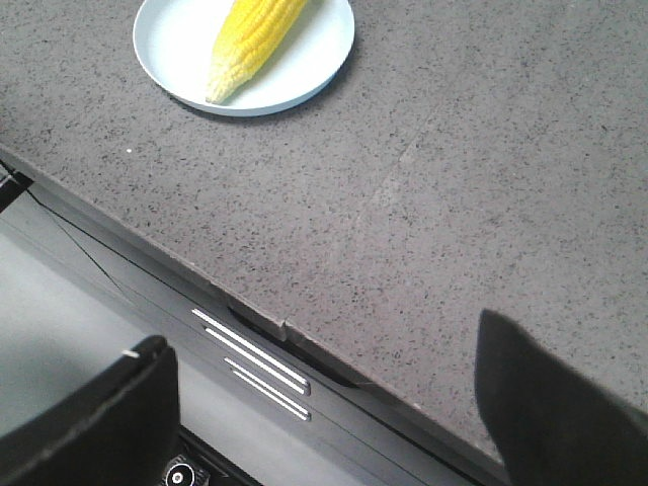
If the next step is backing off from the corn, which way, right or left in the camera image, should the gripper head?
Right
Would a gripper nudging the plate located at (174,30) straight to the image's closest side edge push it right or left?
Left
